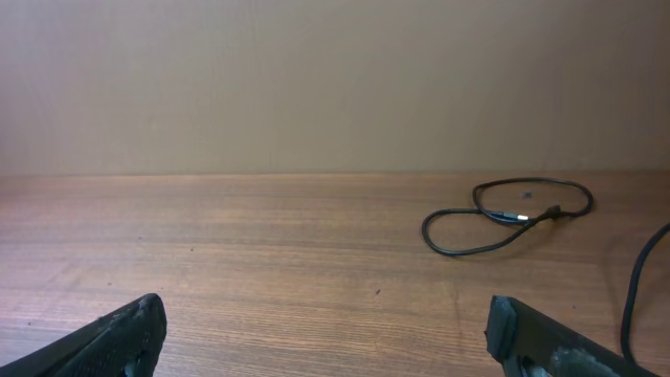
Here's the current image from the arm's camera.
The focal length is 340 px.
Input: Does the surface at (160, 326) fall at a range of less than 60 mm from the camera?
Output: nope
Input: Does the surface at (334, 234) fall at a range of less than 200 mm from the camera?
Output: nope
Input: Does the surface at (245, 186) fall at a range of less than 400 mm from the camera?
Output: nope
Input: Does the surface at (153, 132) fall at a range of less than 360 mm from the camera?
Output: nope
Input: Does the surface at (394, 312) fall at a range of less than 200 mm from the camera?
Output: nope
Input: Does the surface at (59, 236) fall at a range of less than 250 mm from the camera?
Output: nope
